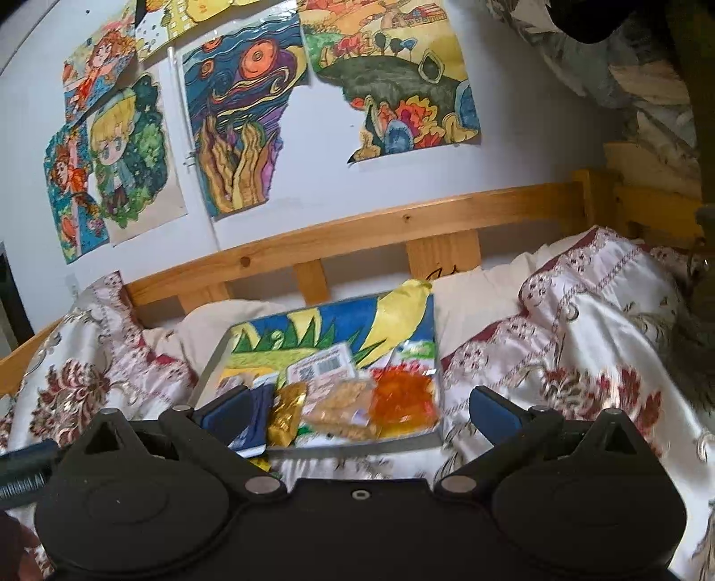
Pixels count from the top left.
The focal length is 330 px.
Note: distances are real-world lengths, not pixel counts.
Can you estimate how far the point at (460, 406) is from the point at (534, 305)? ~0.146 meters
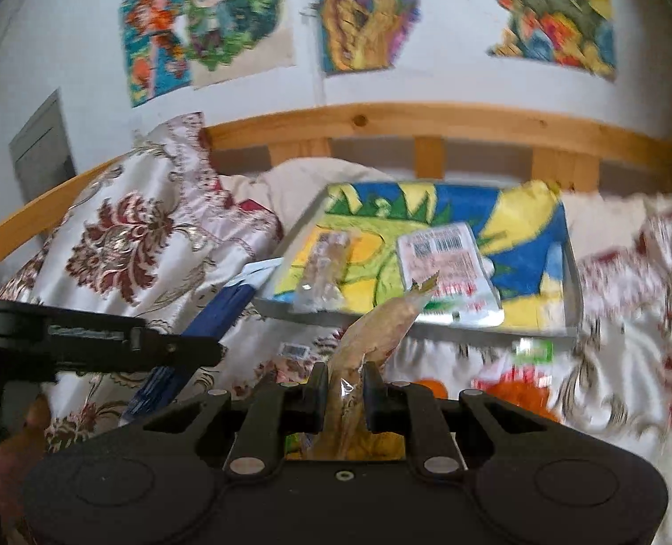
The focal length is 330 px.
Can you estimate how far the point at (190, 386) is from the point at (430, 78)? ~0.566 meters
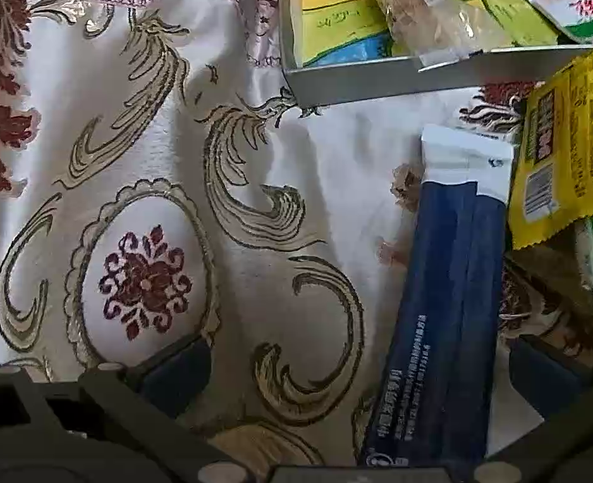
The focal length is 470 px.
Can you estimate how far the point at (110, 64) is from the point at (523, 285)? ~0.254 meters
